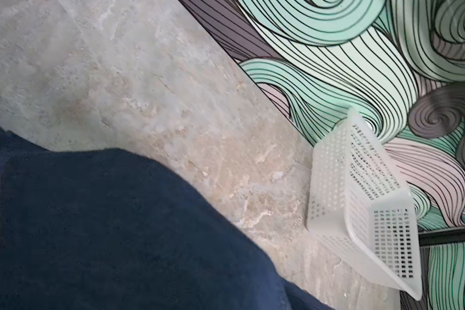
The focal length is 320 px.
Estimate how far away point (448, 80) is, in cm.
56.3
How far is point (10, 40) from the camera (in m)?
0.29
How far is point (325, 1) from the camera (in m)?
0.48
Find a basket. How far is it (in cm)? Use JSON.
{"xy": [362, 221], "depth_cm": 77.3}
